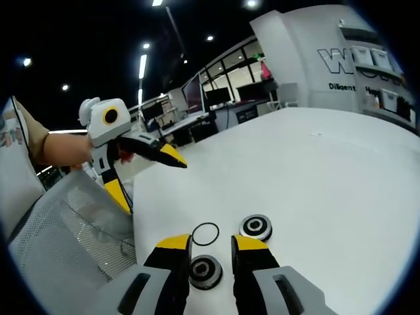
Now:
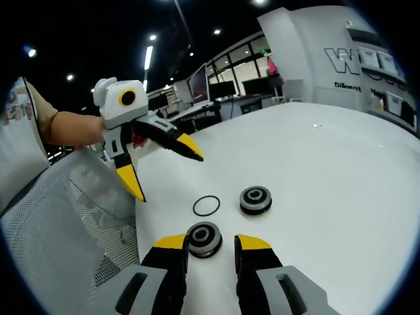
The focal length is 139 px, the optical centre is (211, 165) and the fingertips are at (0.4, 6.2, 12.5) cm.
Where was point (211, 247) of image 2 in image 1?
[211, 281]
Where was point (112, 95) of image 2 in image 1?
[96, 114]
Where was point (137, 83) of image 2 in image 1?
[118, 101]
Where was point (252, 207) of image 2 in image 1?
[253, 237]
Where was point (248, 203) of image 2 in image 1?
[248, 235]
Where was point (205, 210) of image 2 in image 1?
[204, 240]
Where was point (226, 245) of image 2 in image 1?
[227, 276]
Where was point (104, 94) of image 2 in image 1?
[89, 114]
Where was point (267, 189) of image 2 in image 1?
[267, 218]
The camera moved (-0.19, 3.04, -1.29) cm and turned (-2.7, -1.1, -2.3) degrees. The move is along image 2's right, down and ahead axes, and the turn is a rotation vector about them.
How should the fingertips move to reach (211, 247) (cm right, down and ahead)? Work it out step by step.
Same point in image 1: (211, 281)
Lens distortion: too large to triangulate
Estimated depth: about 12.6 cm
Right of the camera: about -0.1 cm
Down from the camera: about 8.4 cm
Offset = (right, down, depth) - fingertips = (-0.1, 8.4, 12.6) - (0.4, 6.2, 12.5) = (-0.5, 2.2, 0.1) cm
Would the fingertips close on that exact spot? no
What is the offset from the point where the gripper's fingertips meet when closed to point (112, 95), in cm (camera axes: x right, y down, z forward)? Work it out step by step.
Same point in image 1: (96, 114)
Lens distortion: too large to triangulate
Estimated depth: about 13.3 cm
Right of the camera: about -13.3 cm
Down from the camera: about -9.5 cm
Offset = (right, down, depth) - fingertips = (-13.3, -9.5, 13.3) - (0.4, 6.2, 12.5) = (-13.7, -15.7, 0.8) cm
Would the fingertips close on that exact spot? no
